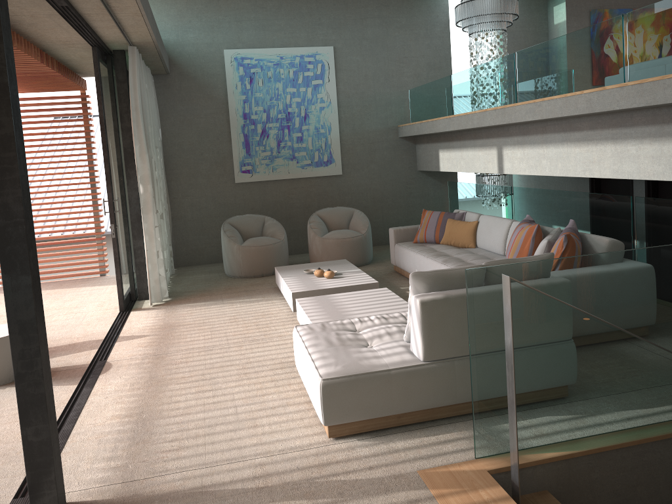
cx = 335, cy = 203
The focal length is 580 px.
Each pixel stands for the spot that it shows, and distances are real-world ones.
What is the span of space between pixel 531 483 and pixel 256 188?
685 centimetres

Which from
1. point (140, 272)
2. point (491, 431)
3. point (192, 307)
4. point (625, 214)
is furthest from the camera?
point (140, 272)

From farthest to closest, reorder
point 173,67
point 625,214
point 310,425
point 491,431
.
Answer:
point 173,67 > point 625,214 > point 310,425 > point 491,431

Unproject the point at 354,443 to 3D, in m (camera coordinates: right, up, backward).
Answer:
(0.10, -1.32, -3.18)

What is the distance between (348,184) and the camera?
949 centimetres

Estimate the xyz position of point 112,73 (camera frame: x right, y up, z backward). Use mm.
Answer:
(-2594, 1504, -6733)

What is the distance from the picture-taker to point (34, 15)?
196 inches

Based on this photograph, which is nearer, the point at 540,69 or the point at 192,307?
the point at 540,69

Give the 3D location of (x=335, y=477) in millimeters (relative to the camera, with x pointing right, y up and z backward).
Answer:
(-2, -1356, -2870)

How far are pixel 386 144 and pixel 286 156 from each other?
66.1 inches

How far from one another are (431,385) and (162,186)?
18.5 feet

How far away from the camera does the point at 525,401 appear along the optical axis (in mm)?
2985

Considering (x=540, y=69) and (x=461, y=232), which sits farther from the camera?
(x=461, y=232)

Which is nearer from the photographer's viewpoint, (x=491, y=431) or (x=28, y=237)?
(x=28, y=237)

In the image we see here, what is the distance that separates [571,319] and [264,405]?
6.49ft

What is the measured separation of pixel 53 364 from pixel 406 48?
7025mm

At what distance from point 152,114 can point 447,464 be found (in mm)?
6329

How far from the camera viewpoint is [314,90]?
923 cm

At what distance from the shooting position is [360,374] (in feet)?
10.5

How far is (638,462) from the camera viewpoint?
303 cm

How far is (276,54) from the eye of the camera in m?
9.06

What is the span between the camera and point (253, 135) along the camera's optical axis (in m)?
9.07

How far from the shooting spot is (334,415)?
3.19 m
